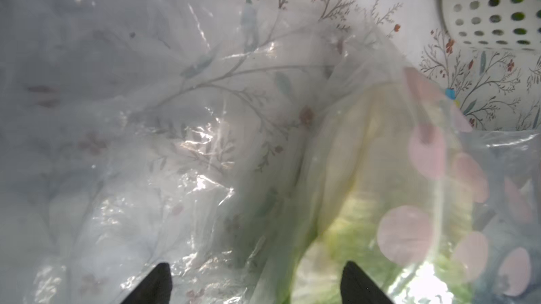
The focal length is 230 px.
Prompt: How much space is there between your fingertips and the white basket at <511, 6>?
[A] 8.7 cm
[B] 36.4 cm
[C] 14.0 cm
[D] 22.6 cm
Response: D

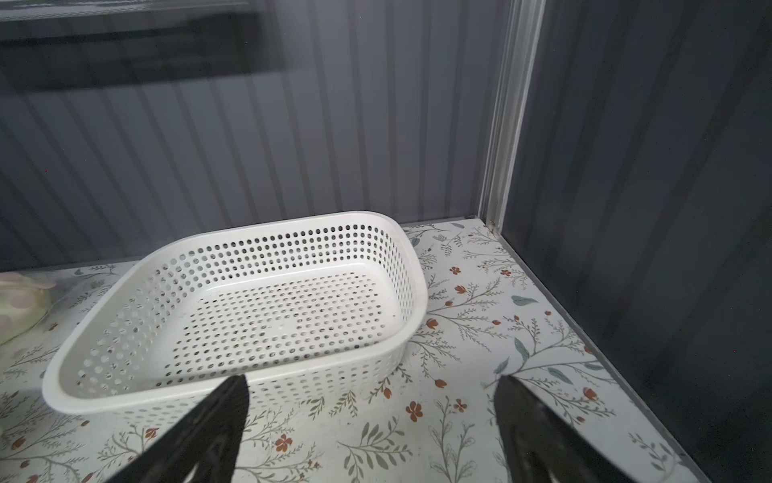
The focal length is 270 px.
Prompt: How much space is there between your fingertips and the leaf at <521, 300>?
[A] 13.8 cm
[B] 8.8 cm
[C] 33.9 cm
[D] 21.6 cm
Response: C

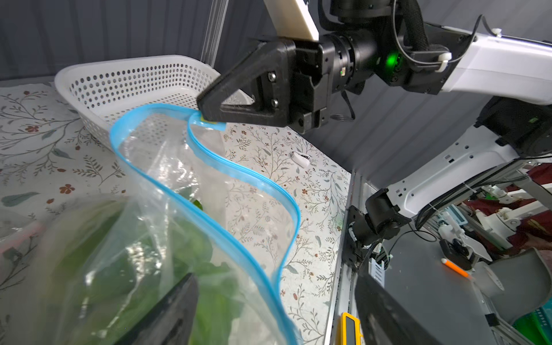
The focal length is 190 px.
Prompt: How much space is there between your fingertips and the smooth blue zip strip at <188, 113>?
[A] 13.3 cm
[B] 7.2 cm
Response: A

